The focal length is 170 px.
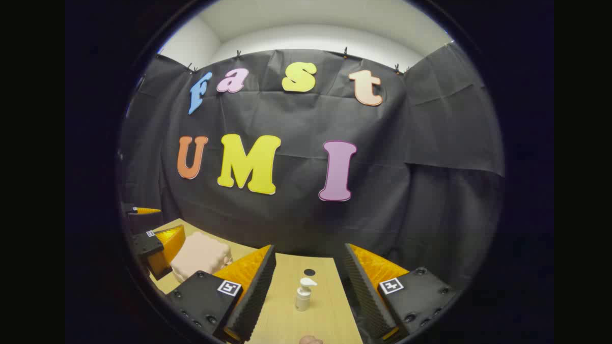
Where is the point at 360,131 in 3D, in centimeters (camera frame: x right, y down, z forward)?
(27.5, -24.1, 79.7)

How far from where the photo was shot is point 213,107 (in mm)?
884

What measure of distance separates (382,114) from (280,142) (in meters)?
0.569

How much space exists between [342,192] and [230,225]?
2.167 ft

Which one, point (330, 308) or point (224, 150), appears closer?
point (330, 308)

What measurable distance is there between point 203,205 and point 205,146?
412mm

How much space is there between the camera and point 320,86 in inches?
32.63

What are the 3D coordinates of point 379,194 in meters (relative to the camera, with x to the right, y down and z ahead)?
(0.389, 0.128, 0.815)

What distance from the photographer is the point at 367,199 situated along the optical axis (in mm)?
813

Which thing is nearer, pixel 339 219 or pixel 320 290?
pixel 320 290

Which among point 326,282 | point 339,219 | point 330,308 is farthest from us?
point 339,219

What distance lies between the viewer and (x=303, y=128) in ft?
2.674

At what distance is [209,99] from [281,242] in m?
1.125

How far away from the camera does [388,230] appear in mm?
807

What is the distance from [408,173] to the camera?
0.817 meters

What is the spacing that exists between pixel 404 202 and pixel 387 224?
0.550 feet

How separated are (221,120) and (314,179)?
0.672 m

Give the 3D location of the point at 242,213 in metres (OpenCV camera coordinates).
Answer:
(-0.348, 0.248, 0.833)

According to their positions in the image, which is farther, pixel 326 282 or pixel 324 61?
pixel 324 61

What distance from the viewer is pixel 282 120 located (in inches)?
32.40

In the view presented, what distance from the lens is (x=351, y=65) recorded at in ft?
2.743

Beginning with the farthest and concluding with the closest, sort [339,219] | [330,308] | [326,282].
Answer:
[339,219] > [326,282] > [330,308]

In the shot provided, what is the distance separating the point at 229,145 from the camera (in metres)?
0.839
